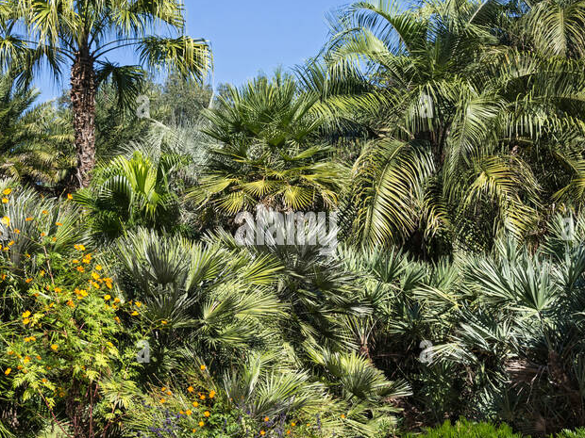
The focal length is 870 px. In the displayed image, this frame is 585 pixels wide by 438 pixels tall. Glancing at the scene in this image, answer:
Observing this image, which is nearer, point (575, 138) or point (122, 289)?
point (122, 289)

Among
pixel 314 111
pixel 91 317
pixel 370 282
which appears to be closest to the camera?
pixel 91 317

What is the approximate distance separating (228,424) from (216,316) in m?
1.43

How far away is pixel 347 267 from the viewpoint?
36.6 ft

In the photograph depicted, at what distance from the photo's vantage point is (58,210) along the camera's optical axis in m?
9.41

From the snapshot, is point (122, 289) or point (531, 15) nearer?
point (122, 289)

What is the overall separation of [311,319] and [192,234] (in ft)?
6.81

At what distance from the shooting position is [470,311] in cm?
1021

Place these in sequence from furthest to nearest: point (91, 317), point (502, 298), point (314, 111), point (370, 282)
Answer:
point (314, 111)
point (370, 282)
point (502, 298)
point (91, 317)

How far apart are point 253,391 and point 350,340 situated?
3197mm

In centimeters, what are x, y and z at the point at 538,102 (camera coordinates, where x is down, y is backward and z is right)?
(-178, -1358, 377)

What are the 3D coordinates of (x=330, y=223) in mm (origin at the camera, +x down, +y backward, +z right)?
(72, -12079, 526)

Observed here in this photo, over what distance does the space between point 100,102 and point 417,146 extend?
758 inches

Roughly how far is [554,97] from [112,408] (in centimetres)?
862

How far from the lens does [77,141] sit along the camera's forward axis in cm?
1306

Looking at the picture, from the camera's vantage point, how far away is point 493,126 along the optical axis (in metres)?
13.1

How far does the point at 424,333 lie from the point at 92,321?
17.5ft

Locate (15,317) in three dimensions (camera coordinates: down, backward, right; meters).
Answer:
(0.94, -8.23, -2.63)

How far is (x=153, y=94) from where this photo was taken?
38623mm

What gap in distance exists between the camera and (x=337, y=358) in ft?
34.2

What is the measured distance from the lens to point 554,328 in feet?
29.6

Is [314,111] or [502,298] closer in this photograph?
[502,298]

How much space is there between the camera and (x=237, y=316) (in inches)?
362
